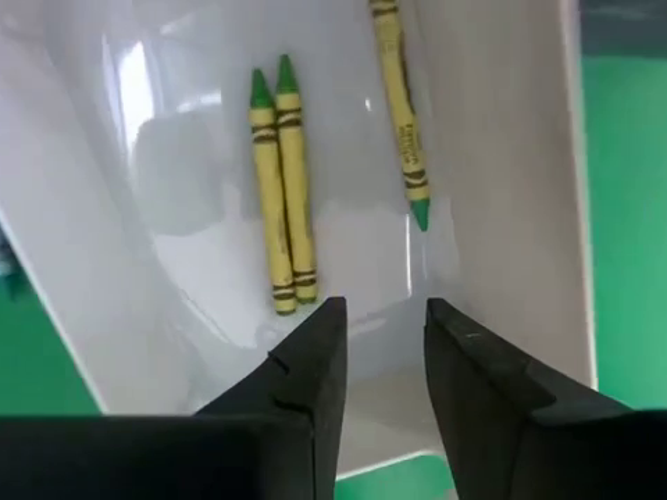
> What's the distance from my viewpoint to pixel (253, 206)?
Approx. 172 mm.
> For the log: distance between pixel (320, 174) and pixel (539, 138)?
Approx. 84 mm.
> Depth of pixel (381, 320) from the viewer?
Approx. 191 mm.
